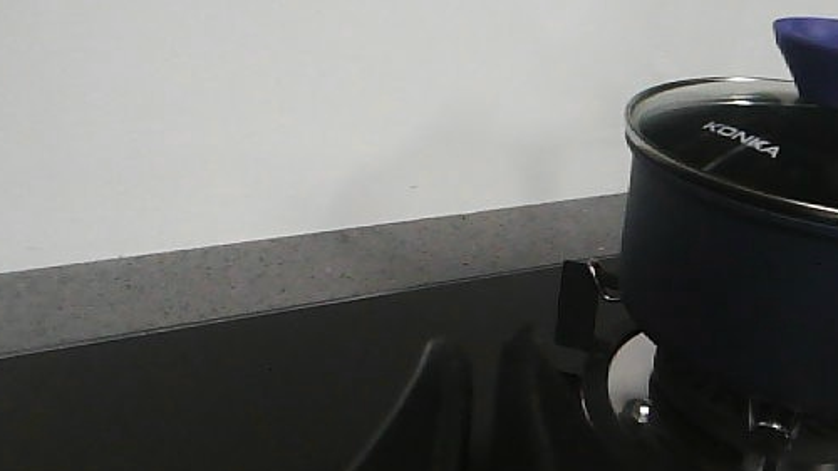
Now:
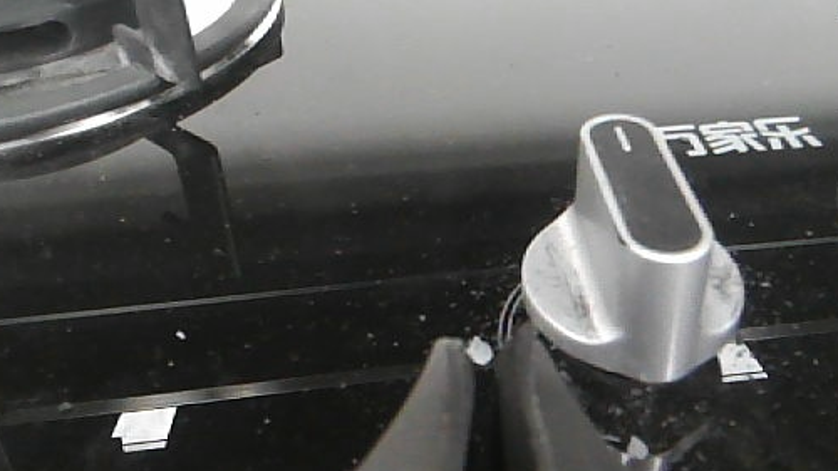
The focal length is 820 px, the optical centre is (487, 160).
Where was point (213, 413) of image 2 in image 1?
out of view
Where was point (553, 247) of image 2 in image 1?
out of view
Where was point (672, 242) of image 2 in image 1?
out of view
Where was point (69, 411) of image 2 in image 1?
out of view
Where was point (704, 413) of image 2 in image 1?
out of view
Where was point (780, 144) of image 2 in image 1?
out of view
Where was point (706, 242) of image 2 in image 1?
out of view
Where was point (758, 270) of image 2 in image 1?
out of view
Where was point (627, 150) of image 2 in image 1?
out of view
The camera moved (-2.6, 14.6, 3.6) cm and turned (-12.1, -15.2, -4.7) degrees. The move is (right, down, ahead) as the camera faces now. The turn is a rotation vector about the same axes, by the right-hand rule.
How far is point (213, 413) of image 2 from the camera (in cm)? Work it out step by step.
Match in image 1: out of view, so can't triangulate
Estimated depth ≈ 15.4 cm
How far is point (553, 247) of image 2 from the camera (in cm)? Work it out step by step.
Match in image 1: out of view, so can't triangulate
Estimated depth ≈ 16.4 cm
